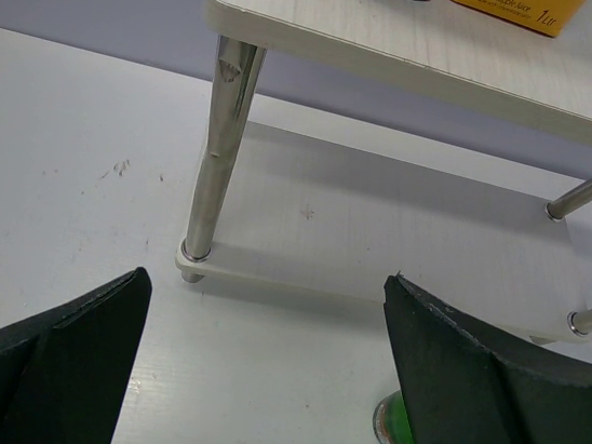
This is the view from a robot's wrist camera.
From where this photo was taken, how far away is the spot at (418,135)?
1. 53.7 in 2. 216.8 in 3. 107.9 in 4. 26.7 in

4

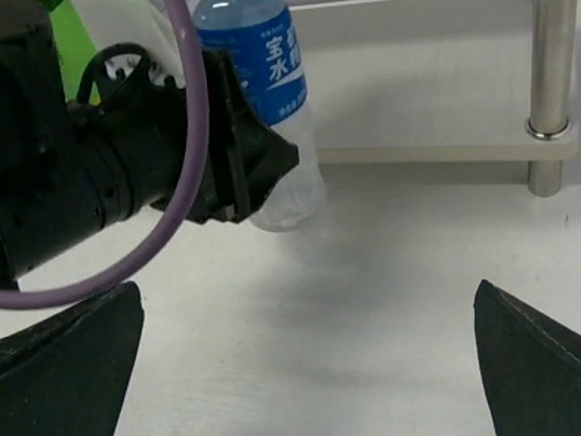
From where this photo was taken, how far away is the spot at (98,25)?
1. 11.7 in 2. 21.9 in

1

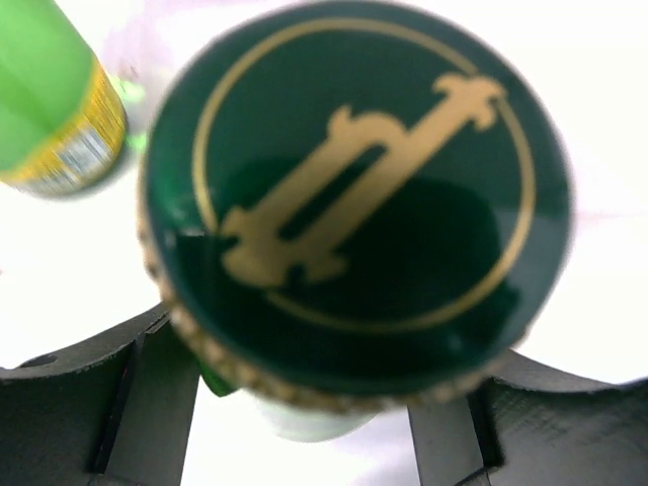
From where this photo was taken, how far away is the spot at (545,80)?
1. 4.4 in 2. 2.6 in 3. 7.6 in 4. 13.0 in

3

